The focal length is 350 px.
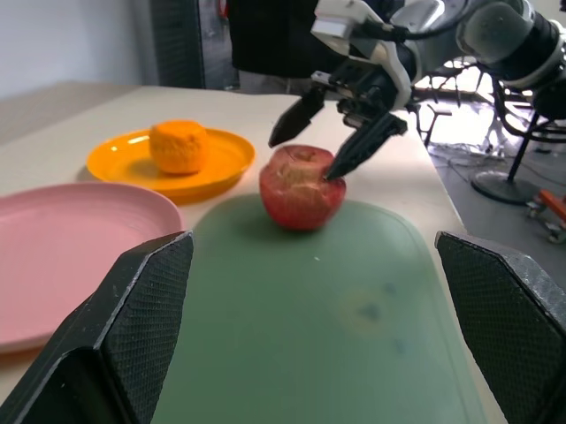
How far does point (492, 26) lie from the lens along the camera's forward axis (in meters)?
0.29

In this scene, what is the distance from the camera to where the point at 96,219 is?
319 millimetres

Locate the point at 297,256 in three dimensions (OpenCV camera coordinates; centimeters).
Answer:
(1.2, 3.6, 29.4)

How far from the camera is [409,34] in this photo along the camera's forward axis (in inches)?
10.82

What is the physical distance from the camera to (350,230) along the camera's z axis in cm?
32.9

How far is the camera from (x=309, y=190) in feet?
0.95

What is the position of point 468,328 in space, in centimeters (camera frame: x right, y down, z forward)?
(4.6, 2.9, 8.6)

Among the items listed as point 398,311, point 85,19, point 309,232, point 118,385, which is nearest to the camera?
point 118,385

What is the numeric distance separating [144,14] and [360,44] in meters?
1.07

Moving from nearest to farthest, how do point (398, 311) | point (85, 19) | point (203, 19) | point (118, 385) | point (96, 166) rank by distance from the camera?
point (118, 385) < point (398, 311) < point (96, 166) < point (85, 19) < point (203, 19)

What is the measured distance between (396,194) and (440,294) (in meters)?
0.16

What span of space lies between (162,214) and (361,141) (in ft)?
0.62

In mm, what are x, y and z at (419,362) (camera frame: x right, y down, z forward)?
(84, 92, 212)

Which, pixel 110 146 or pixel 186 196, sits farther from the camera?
pixel 110 146

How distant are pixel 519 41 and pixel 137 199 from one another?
0.38 m

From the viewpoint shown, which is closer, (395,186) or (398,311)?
(398,311)

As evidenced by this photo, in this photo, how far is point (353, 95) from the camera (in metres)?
0.31

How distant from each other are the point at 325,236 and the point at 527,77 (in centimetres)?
24.3

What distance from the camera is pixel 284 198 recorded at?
296 millimetres

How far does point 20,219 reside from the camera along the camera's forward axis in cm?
30.7

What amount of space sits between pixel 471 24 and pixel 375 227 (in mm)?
195

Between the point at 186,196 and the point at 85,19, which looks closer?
the point at 186,196

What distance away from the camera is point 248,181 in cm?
41.1
